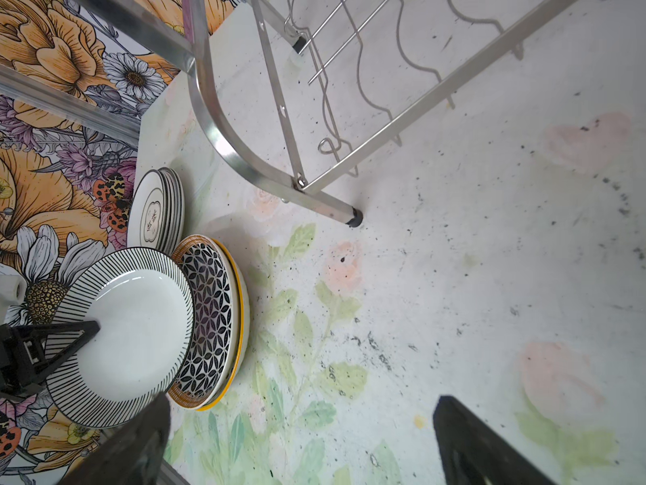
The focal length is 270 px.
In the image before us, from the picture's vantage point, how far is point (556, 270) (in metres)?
0.171

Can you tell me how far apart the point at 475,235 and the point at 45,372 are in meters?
0.463

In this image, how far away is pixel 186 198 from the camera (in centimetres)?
48.4

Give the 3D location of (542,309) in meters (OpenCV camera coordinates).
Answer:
(0.130, 0.038, 0.171)

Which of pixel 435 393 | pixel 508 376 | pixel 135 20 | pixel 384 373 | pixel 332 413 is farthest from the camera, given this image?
pixel 332 413

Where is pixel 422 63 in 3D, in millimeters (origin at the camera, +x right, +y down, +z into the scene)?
(82, -140, 244)

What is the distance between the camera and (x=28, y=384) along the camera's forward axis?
26.9 centimetres

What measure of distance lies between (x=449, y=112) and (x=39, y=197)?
32.98 inches

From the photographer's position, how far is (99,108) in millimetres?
676

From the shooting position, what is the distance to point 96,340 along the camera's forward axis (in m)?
0.337

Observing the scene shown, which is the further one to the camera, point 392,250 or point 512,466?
point 392,250

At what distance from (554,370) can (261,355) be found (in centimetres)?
25.7

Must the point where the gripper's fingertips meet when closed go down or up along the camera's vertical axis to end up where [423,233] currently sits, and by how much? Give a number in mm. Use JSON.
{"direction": "up", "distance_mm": 61}

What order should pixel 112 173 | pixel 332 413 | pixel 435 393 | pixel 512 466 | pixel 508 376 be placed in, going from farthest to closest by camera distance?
pixel 112 173, pixel 332 413, pixel 435 393, pixel 508 376, pixel 512 466

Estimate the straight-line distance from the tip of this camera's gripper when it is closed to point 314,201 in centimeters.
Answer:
14.2

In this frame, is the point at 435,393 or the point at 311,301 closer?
the point at 435,393

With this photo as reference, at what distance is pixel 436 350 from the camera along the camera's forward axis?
0.201 metres

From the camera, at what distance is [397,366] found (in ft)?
0.706

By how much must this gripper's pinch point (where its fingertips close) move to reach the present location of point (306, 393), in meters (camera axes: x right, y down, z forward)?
(-0.009, 0.085, 0.171)

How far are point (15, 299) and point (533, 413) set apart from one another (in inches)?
20.85

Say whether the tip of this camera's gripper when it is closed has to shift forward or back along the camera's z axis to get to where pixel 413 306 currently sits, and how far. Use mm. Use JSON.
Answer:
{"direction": "forward", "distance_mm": 124}

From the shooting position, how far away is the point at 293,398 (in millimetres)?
270

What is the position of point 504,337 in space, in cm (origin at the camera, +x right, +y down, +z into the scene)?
(11.4, 5.7, 17.9)

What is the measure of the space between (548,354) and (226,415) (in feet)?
1.109

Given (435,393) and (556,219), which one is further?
(435,393)

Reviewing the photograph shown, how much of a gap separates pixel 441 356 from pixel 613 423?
83mm

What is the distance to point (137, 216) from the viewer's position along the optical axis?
52.0cm
